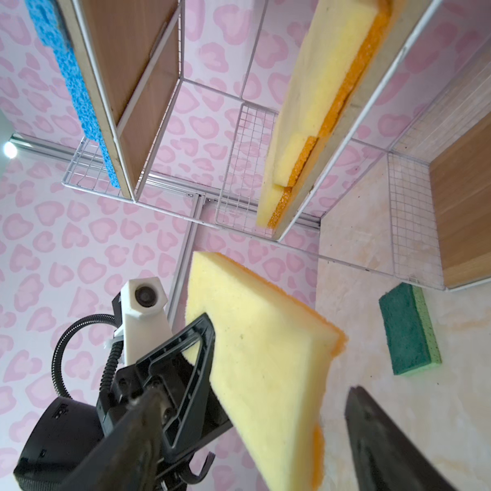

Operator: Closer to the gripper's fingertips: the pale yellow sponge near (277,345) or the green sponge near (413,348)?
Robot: pale yellow sponge
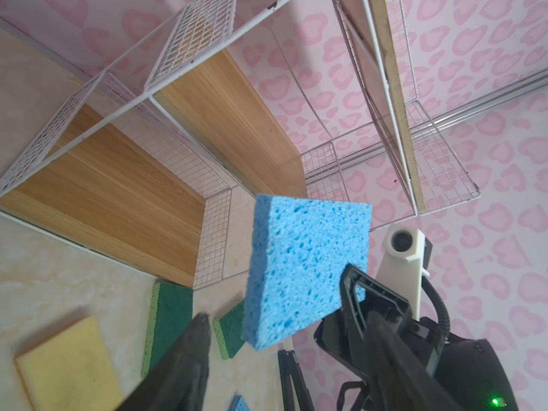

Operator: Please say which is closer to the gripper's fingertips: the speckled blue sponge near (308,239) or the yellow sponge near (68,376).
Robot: speckled blue sponge
